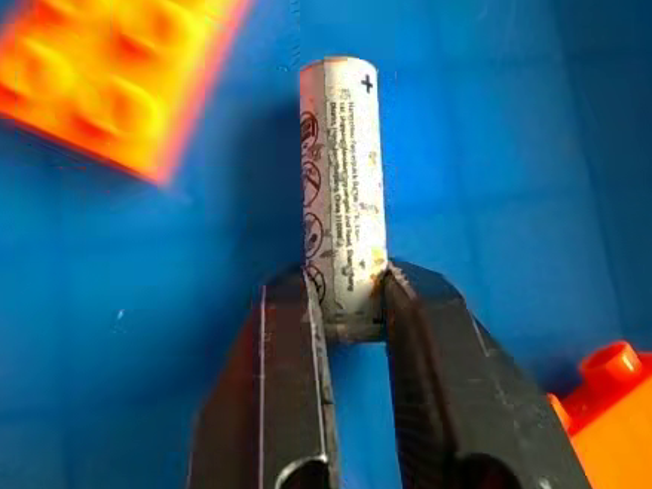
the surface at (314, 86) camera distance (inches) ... 3.8
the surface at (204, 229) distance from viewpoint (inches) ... 4.1
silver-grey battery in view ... Yes.
